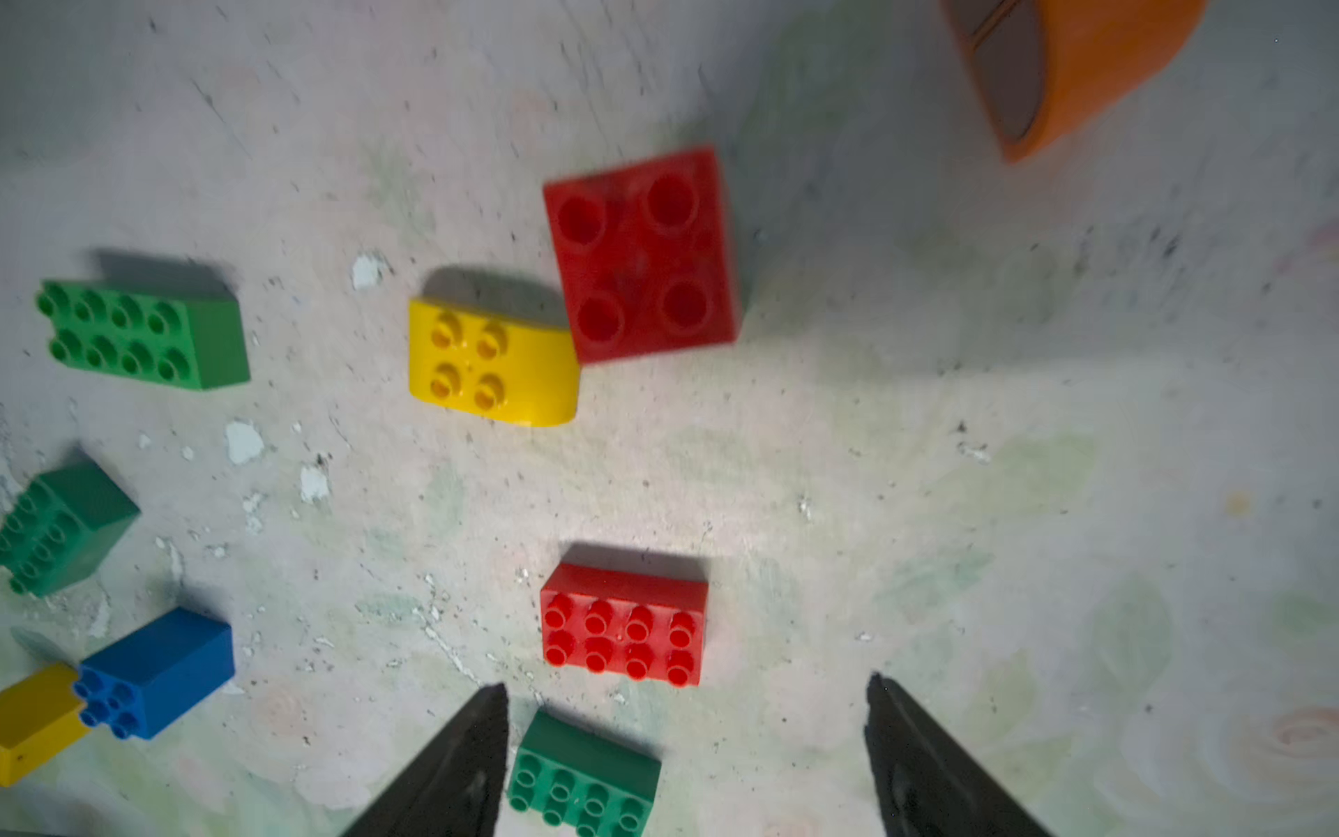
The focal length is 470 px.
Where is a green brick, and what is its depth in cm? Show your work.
Position in the image: (169, 341)
Endpoints: (138, 379), (147, 294)
Size in the image = √((147 − 138)² + (379 − 294)²) = 85 px
Actual size ≈ 3.0 cm
Depth = focal length × actual size / size in the image = 470 × 3.0 / 85 = 16.6 cm
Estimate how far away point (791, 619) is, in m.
0.190
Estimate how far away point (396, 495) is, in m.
0.205
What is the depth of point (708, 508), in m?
0.183
